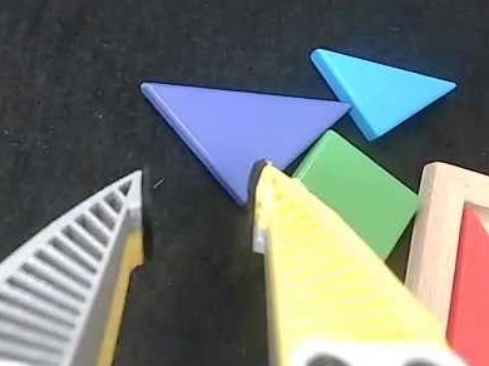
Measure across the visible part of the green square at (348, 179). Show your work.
True size ≈ 3.6 cm
Opposite edges: (312, 146), (404, 231)
Size in pixels = √((404 - 312)² + (231 - 146)²) = 125 px
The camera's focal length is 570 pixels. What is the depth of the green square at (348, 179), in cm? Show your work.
Distance from the camera = focal length × true size / size in pixels = 570 × 3.6 / 125 = 16.4 cm
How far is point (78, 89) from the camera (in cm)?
18.0
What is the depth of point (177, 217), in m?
0.172
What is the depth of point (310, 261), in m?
0.103
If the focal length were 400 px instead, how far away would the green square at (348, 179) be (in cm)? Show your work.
Distance from the camera = focal length × true size / size in pixels = 400 × 3.6 / 125 = 11.5 cm
